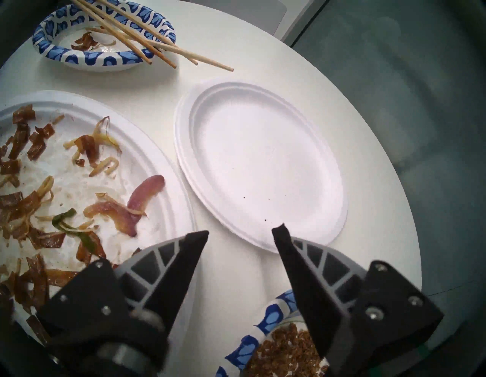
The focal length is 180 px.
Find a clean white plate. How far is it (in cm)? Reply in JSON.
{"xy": [255, 161], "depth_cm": 23.2}
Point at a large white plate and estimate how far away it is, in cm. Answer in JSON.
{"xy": [169, 219], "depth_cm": 13.4}
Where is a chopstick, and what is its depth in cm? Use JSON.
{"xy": [173, 49], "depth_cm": 18.9}
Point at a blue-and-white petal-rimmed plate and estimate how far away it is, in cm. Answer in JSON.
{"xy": [118, 58], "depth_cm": 14.8}
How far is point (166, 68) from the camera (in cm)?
23.0
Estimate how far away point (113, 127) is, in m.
0.141
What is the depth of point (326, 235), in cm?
22.5
